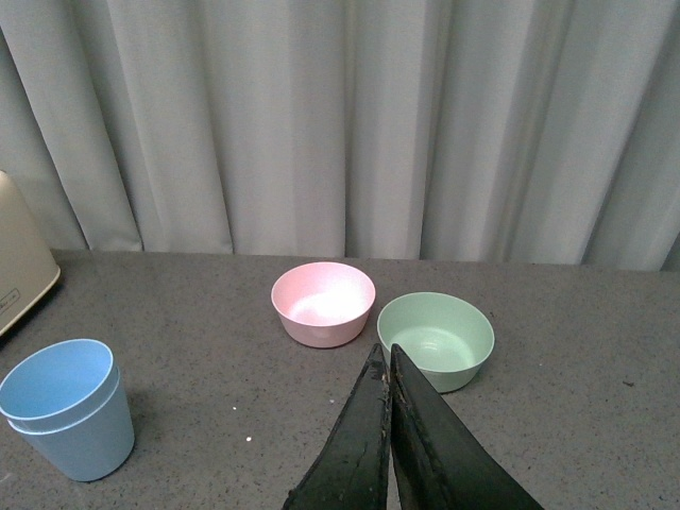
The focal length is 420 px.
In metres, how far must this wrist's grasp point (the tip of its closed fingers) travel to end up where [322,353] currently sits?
0.381

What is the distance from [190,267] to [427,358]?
36.5 centimetres

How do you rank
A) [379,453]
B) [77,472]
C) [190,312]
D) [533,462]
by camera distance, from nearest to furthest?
1. [379,453]
2. [77,472]
3. [533,462]
4. [190,312]

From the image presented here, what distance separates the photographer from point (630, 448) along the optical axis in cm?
37.3

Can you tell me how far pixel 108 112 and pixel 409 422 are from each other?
24.40 inches

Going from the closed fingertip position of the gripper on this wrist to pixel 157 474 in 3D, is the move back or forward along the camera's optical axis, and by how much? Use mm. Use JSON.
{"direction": "forward", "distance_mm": 252}

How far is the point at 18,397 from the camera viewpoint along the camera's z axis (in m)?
0.315

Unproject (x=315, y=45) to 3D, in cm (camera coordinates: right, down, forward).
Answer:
(-2.9, -24.4, 47.7)

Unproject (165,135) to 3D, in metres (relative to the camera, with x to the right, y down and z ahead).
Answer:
(-0.221, -0.157, 0.531)

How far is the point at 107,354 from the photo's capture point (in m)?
0.342

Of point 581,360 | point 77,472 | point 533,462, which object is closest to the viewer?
point 77,472

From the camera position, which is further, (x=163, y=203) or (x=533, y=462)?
(x=163, y=203)

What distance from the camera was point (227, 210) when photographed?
2.052ft

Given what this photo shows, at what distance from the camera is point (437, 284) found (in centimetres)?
58.6

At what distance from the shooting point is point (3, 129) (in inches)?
21.28

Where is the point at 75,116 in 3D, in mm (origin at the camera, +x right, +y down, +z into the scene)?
(-330, -179, 522)

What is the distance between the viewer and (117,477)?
35.0cm

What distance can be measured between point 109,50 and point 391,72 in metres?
0.343

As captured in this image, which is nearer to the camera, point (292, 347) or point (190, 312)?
point (292, 347)

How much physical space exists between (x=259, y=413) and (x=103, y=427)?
13.5 cm

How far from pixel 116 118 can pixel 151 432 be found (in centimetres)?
40.7

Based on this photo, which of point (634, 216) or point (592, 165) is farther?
point (634, 216)

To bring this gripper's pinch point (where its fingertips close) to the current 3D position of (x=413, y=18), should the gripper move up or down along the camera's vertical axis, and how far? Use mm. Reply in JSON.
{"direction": "up", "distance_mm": 287}

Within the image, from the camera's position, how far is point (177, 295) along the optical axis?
560mm

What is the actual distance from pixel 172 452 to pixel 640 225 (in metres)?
0.673

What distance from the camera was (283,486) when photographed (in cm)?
34.4

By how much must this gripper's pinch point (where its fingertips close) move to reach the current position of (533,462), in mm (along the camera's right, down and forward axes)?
(159, 152, 261)
